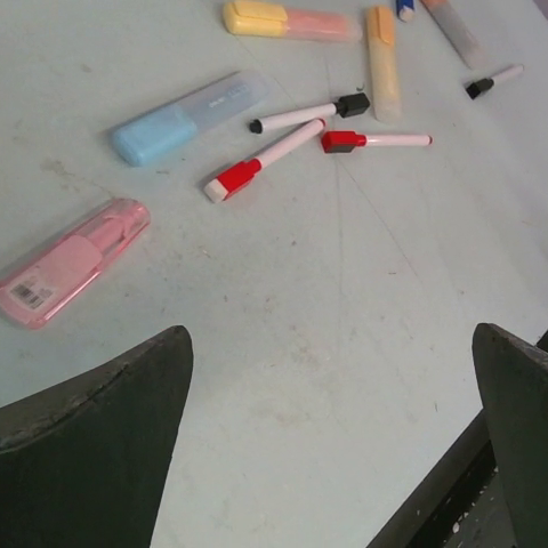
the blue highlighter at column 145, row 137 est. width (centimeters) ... 2.4
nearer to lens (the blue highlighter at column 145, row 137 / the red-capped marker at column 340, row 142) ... blue highlighter
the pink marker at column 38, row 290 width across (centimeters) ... 2.5
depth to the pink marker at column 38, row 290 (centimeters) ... 22.5
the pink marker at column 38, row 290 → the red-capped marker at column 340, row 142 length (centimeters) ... 21.6
